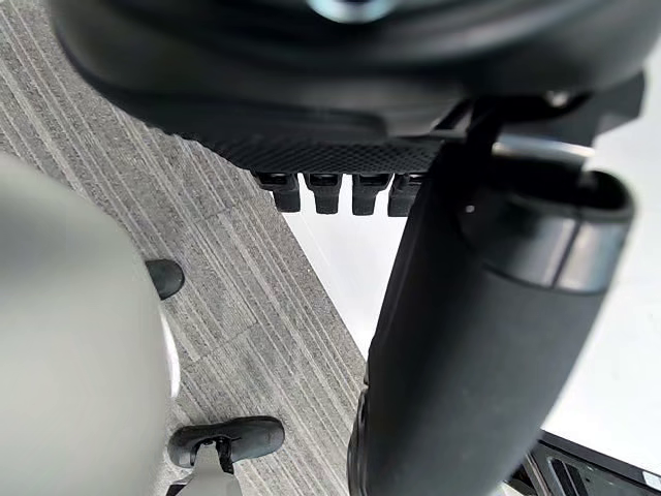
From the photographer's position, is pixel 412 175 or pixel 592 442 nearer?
pixel 412 175

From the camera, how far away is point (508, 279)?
1.41 inches

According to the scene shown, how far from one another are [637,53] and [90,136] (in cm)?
65.5

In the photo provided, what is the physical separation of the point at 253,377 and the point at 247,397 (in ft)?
0.116

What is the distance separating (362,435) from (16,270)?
16.7 cm

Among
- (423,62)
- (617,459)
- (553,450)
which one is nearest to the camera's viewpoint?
(423,62)

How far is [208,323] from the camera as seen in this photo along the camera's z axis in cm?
54.3

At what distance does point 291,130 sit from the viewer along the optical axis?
50 millimetres

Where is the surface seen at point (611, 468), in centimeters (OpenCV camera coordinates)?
(23.9, 18.5, 26.9)

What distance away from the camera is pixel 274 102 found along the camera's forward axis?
0.044 m

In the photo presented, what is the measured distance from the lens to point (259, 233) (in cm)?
58.6

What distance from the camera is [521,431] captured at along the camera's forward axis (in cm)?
4.7

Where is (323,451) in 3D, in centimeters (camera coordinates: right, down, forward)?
(-4.2, 37.5, 61.0)

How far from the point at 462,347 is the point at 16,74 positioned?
72.9cm

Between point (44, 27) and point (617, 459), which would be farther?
point (44, 27)

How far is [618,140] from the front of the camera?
15.2cm

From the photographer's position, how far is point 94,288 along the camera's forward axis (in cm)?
16.3

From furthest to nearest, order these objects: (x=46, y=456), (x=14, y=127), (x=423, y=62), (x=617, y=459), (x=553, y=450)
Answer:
(x=14, y=127), (x=553, y=450), (x=617, y=459), (x=46, y=456), (x=423, y=62)

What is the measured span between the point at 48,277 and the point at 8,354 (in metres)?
0.038

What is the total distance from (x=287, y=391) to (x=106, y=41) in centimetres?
62.2

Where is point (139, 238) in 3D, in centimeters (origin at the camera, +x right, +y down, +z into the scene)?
(-34.2, -4.1, 51.1)

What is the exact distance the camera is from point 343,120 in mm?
47

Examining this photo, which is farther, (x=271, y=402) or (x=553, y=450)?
(x=271, y=402)
